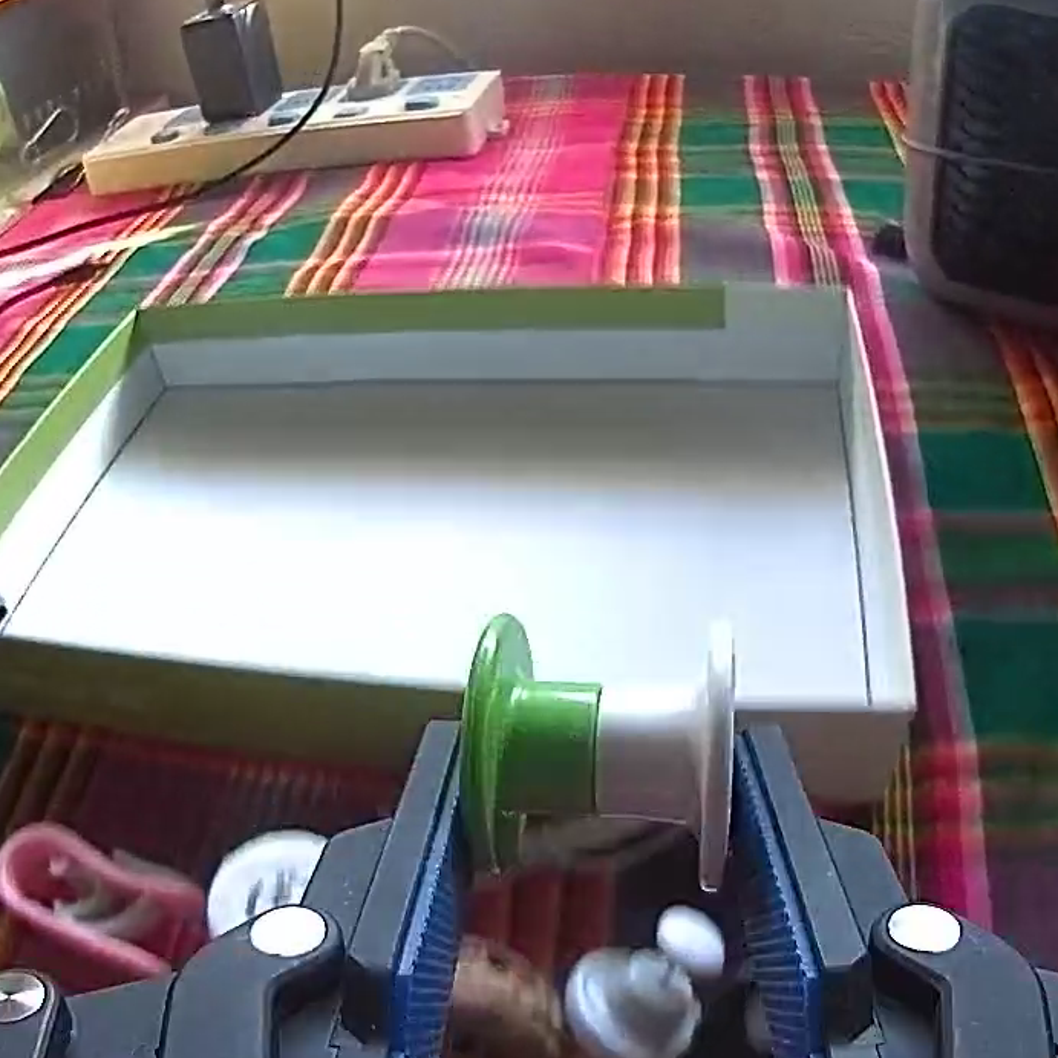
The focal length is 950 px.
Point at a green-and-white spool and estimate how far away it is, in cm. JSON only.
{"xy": [544, 747], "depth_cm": 10.6}
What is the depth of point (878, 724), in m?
0.165
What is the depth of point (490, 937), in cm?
17.0
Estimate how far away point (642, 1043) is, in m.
0.137
